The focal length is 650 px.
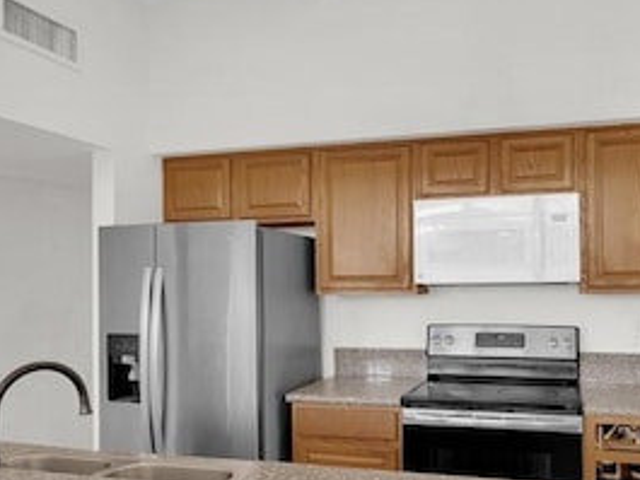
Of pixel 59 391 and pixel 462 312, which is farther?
pixel 59 391

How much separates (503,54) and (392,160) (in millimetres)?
754

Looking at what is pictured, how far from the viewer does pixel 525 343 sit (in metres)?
3.25

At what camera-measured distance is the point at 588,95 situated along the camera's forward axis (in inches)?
119

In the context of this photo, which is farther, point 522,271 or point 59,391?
point 59,391

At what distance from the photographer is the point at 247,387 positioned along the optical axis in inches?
117

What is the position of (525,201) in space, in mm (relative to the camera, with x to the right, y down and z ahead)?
(990, -176, 3041)

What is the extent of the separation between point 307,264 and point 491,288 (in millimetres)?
994

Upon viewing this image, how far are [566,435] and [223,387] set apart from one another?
152cm

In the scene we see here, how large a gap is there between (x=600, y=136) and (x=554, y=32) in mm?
555

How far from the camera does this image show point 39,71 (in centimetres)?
305

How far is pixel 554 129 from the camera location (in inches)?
123

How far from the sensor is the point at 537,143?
315 cm

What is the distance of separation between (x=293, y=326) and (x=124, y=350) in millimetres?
816

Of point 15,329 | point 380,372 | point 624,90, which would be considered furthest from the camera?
point 15,329

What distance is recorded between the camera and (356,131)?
11.3 ft

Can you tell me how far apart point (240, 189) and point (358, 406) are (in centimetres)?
143

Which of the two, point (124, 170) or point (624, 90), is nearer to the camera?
point (624, 90)

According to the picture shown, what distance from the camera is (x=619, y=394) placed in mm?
2855

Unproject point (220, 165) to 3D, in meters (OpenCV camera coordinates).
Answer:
(-0.53, -0.40, 3.76)

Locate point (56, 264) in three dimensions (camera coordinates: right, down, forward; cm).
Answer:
(-176, 19, 465)

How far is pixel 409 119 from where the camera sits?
3.35m

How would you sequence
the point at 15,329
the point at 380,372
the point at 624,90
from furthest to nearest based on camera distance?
1. the point at 15,329
2. the point at 380,372
3. the point at 624,90
